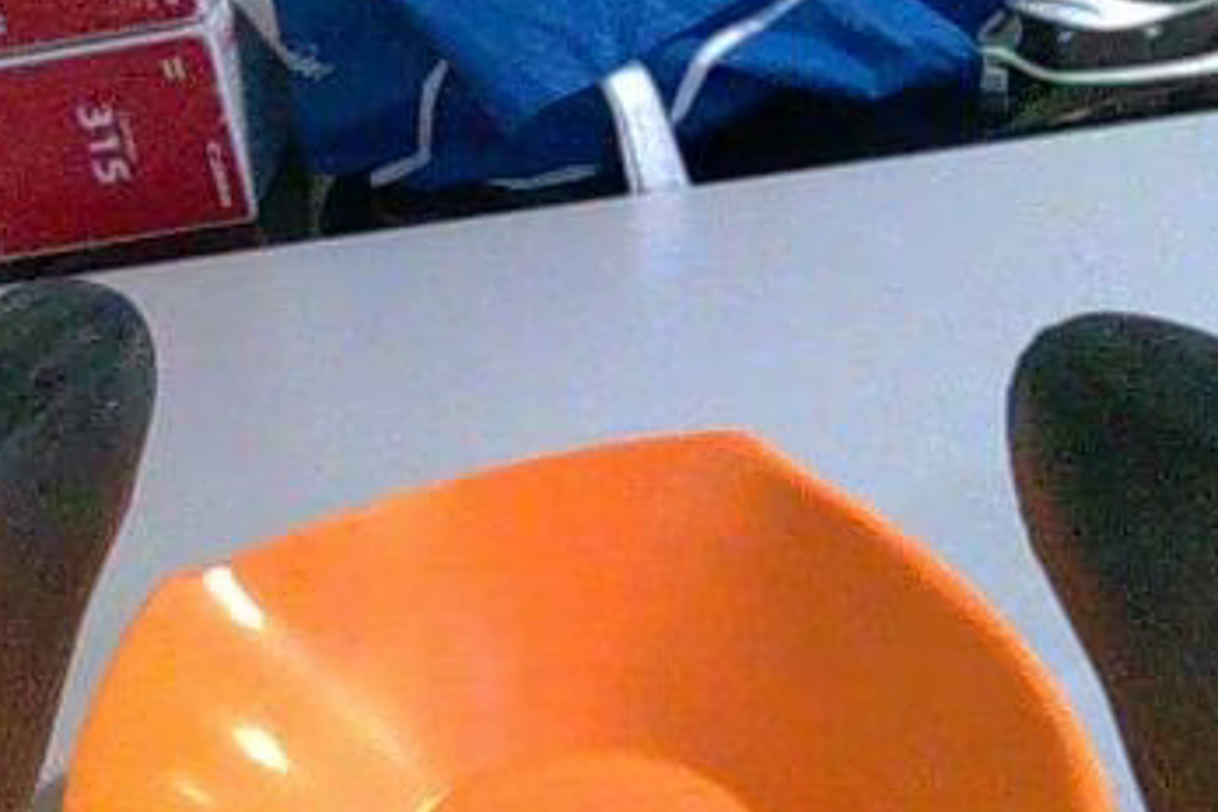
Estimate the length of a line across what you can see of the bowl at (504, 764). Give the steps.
Physical size ≈ 18.9 cm
Endpoints: (75, 764), (1097, 764)
Size in pixels = 1097 - 75 = 1022 px
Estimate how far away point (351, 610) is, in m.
0.339
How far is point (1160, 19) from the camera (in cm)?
74.7
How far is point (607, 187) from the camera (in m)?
0.688
